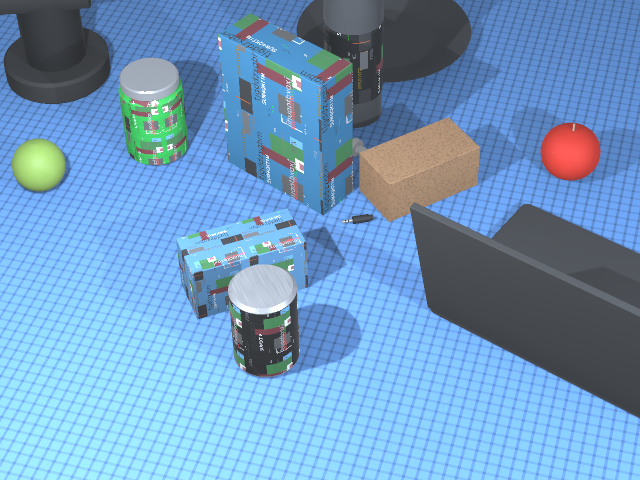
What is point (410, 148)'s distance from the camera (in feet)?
5.71

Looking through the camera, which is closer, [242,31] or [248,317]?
[248,317]

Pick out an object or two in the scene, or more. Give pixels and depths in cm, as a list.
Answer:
- laptop [540,296]: 143.7 cm
- ball [38,164]: 174.3 cm

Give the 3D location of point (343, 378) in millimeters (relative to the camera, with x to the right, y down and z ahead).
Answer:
(26, 153, 1558)

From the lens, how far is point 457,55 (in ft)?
6.39

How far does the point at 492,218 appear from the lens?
1739 mm

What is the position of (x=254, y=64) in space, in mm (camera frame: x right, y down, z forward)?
(-77, -207, 1669)

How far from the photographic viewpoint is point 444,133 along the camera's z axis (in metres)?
1.76

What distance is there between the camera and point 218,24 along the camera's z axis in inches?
80.50

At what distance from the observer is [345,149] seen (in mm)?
1716

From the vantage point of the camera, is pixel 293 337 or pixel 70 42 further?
pixel 70 42

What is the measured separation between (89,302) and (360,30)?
0.48 m

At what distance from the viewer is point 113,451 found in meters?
1.49

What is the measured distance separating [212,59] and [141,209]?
31.8 centimetres

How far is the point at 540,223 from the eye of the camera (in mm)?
1714

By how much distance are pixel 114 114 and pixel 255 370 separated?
0.51 m

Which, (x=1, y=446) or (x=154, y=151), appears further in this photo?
(x=154, y=151)

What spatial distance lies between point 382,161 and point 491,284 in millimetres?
298
